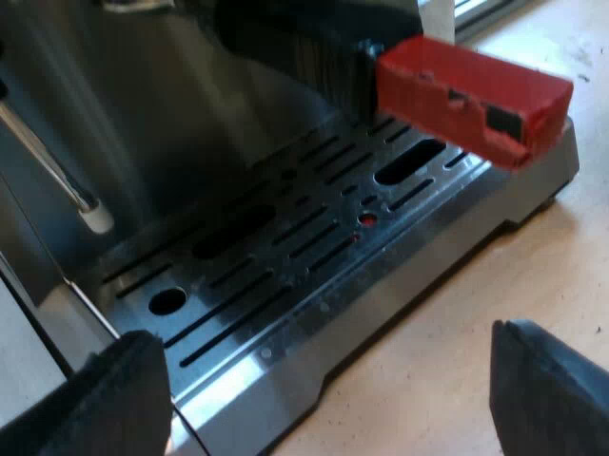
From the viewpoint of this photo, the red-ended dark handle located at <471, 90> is 0.14 m away.
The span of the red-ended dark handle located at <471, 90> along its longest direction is 0.05 m.
